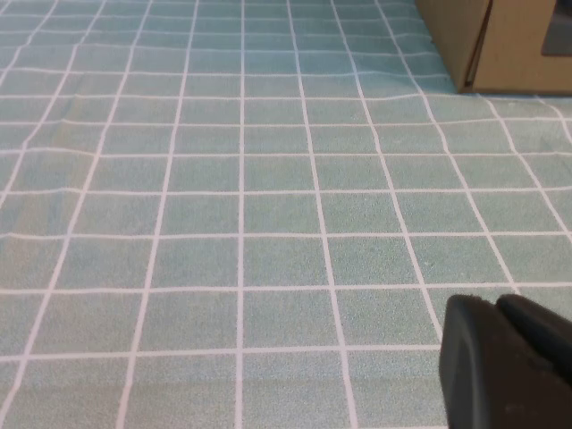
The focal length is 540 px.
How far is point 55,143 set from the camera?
368mm

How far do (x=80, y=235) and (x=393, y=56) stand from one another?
0.319m

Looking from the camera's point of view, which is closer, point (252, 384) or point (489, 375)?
point (489, 375)

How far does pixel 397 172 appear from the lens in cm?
35.6

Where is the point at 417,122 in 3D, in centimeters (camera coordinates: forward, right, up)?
(40.2, 10.2, 7.3)

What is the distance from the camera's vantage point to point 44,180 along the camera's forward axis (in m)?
0.337

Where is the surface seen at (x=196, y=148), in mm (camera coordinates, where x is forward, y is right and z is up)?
(369, -57, 50)

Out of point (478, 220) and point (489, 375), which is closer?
point (489, 375)

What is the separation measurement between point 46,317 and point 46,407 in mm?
49

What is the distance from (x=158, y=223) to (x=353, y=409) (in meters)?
0.151

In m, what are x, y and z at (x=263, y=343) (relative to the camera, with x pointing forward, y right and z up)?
(0.253, -0.008, -0.057)

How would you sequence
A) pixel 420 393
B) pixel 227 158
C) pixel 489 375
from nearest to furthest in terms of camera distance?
pixel 489 375, pixel 420 393, pixel 227 158

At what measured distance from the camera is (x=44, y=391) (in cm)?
23.1

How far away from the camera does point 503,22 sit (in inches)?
15.56

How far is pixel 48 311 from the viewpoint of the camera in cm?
26.3

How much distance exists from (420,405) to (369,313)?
5.1cm

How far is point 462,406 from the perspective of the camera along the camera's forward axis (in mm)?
101

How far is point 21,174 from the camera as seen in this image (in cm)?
34.1

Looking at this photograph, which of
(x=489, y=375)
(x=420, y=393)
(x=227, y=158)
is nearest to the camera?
(x=489, y=375)

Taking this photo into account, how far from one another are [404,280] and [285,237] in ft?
0.228

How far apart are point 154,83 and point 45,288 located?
216 mm

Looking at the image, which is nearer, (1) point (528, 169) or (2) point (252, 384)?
(2) point (252, 384)

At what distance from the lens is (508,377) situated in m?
0.083
